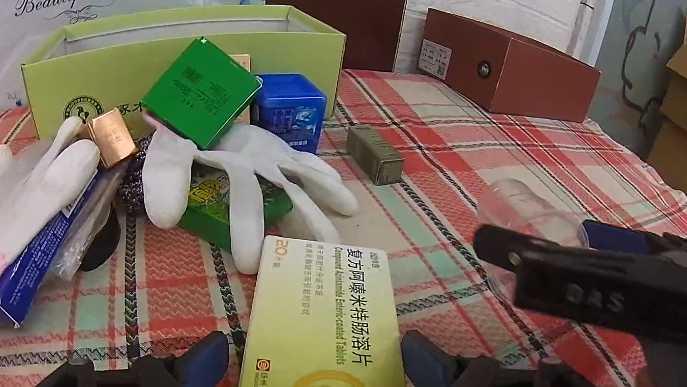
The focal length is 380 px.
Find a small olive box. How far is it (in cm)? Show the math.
Pixel: (376, 153)
Edges: (359, 166), (388, 142)
Span in the image = sqrt((388 - 359)^2 + (166 - 142)^2) = 38 px
Actual span ≈ 3.1 cm
Distance from the camera = focal length * actual span / span in the image = 380 * 3.1 / 38 = 31.0 cm
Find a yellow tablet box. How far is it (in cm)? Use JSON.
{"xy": [320, 343], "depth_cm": 14.3}
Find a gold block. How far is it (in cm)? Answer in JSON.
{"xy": [112, 140], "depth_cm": 19.8}
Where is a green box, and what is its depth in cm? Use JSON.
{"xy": [198, 94], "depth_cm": 23.5}
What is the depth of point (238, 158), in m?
0.220
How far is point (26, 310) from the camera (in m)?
0.139
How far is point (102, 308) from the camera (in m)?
0.171
